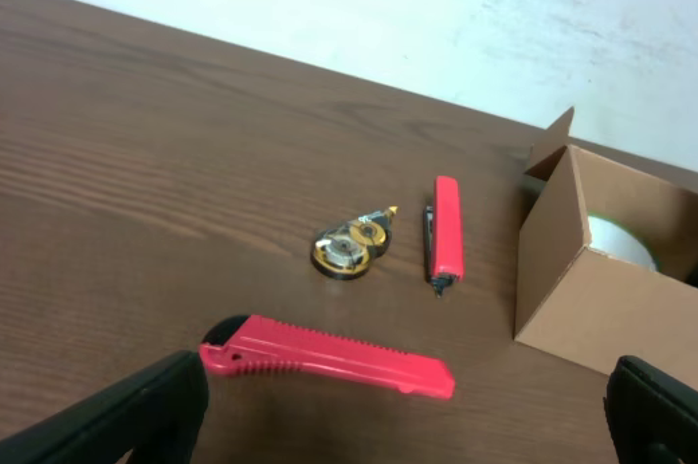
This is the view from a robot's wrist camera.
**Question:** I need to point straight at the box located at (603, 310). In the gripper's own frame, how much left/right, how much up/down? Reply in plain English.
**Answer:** You'd move 12.6 cm to the right and 9.7 cm down.

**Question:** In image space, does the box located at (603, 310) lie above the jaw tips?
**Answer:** Yes.

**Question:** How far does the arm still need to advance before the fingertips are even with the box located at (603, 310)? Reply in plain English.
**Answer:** 15.2 cm more.

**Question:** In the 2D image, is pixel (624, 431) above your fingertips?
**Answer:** No.

